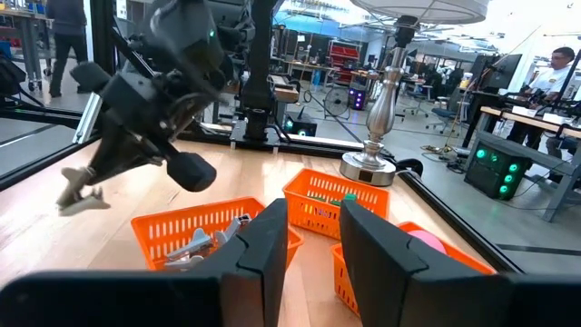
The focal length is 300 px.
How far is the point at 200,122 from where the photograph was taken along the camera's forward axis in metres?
0.751

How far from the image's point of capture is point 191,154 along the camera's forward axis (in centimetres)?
32.6

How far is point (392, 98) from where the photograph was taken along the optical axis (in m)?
0.628

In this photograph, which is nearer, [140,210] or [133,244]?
[133,244]

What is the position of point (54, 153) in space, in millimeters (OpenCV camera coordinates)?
(-436, -18, 542)

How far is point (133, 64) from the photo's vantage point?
26.49 inches

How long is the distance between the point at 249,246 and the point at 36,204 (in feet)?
1.527

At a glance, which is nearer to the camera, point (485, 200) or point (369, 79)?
point (485, 200)

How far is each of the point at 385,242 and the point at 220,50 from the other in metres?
0.277

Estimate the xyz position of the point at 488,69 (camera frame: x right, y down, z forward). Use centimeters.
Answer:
(242.6, -113.4, 356.6)

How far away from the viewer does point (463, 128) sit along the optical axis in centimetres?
413.0

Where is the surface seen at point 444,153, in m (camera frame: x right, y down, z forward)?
(1.922, -0.118, 3.658)

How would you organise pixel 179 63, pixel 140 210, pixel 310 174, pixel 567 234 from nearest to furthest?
pixel 179 63 → pixel 140 210 → pixel 310 174 → pixel 567 234

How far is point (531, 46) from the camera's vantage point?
3601 millimetres

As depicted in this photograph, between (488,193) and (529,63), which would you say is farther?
(529,63)

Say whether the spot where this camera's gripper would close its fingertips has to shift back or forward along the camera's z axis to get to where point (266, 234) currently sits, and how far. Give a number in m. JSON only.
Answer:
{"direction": "back", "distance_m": 0.035}

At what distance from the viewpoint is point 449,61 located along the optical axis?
13.918 feet

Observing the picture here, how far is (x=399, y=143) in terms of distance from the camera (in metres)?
3.803

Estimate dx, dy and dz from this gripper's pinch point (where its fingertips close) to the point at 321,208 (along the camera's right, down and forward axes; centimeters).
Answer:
(3.5, 4.7, 31.2)

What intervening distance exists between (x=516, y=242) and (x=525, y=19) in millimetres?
3047

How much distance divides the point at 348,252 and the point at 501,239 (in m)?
2.687

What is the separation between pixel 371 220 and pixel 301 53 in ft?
14.136

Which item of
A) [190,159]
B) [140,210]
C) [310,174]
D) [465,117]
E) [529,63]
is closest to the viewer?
[190,159]

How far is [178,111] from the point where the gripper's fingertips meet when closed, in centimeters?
24.7

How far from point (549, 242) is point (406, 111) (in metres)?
2.759

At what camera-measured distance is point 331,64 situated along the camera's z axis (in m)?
4.224

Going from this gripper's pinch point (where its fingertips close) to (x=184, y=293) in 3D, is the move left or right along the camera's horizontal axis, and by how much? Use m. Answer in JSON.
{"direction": "left", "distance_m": 0.022}
